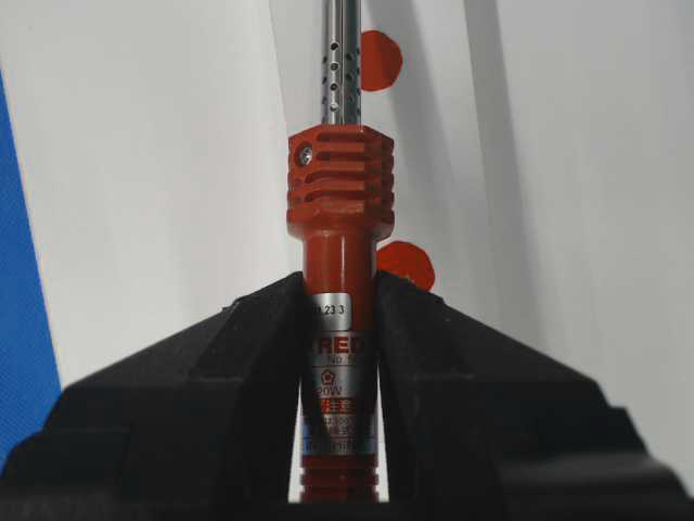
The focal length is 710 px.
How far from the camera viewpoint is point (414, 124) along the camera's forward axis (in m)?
0.200

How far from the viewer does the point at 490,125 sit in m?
0.216

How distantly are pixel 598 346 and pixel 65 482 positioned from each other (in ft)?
0.615

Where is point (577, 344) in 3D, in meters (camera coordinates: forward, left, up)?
(0.221, -0.074, -0.023)

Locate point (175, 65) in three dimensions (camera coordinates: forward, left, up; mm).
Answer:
(215, 51, 63)

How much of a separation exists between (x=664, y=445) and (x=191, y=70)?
0.619ft

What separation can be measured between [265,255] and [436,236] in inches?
2.12

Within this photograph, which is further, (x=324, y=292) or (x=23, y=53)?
(x=23, y=53)

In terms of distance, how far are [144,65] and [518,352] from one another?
0.164 meters

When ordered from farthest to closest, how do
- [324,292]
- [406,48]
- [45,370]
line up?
[45,370], [406,48], [324,292]

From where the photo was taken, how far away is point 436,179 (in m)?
0.201

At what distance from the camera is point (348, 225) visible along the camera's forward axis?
0.494 ft

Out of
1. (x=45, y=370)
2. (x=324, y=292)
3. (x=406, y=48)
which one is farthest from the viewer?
(x=45, y=370)

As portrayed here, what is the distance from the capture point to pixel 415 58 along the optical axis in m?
0.199

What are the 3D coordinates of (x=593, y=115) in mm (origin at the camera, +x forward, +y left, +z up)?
(216, -77, 48)

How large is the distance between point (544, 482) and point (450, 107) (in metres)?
0.149

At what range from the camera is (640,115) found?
0.711 feet

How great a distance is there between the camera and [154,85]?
0.707 ft

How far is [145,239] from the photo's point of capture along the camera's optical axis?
219mm

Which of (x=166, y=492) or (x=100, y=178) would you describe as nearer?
(x=166, y=492)

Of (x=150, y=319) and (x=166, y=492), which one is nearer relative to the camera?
(x=166, y=492)

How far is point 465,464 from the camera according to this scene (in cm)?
7.1

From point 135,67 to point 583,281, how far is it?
0.153m
